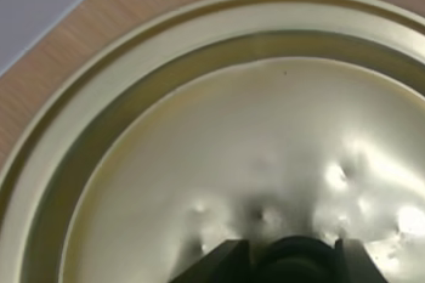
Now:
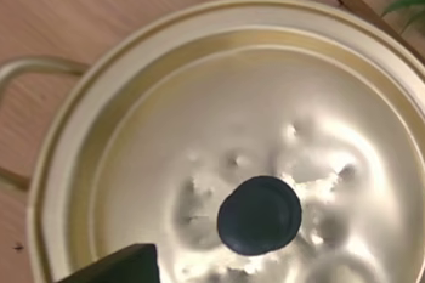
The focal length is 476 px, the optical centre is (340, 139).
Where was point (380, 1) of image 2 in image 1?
out of view
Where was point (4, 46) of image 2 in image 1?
hidden
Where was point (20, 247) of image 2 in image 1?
out of view
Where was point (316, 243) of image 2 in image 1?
out of view
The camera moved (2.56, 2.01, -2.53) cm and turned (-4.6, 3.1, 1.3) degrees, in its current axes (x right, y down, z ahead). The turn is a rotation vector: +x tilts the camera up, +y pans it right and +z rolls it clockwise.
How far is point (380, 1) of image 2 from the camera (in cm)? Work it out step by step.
Match in image 1: out of view, so can't triangulate
Depth by eye ~ 23.7 cm
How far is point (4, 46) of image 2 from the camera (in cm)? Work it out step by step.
Match in image 1: hidden, so can't triangulate
Depth by eye ~ 25.1 cm
